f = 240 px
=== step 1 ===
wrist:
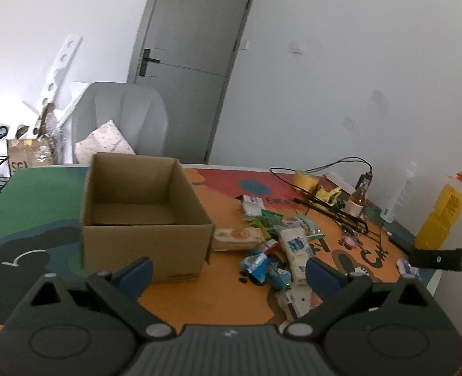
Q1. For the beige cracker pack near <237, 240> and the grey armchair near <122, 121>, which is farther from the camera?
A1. grey armchair

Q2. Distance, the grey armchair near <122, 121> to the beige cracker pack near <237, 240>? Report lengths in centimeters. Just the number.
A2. 97.1

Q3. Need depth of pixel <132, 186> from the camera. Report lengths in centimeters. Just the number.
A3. 42.4

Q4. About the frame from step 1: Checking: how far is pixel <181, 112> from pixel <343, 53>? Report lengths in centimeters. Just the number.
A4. 144.4

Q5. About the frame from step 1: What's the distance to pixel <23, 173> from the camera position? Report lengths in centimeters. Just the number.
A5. 41.7

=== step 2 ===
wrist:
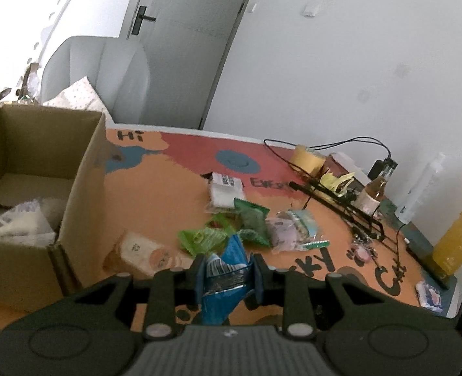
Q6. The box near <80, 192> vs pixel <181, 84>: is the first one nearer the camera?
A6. yes

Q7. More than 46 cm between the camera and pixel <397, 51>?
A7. yes

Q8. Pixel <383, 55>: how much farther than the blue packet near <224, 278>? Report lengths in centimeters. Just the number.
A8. 57.6

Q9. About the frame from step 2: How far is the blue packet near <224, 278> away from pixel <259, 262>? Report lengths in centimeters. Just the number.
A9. 2.2

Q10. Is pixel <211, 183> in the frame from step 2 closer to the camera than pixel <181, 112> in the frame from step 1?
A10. yes

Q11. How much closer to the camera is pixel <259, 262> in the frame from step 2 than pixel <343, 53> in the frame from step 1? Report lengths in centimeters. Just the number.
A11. 88.6

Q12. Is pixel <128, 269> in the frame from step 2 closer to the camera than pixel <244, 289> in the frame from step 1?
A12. yes

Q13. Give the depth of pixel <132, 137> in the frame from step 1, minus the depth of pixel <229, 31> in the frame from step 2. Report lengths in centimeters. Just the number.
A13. -58.9

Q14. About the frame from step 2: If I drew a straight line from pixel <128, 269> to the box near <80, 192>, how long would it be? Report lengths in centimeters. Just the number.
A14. 8.9

